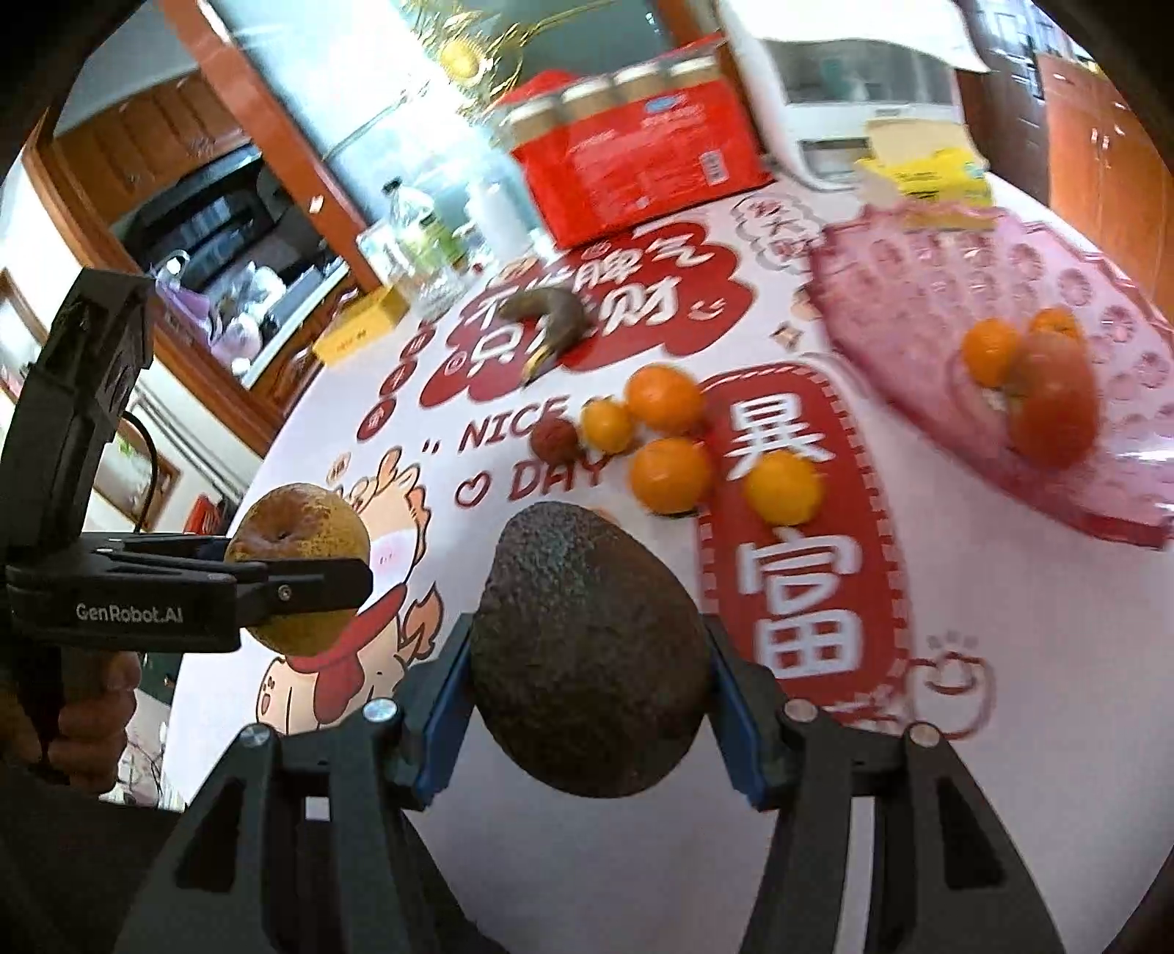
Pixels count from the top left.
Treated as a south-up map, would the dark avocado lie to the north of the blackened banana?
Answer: Yes.
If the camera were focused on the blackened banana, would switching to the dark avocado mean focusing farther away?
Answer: No.
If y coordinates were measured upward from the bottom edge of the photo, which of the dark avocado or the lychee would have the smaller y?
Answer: The dark avocado.
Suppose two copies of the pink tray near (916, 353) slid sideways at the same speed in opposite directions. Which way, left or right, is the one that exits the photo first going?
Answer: Right.
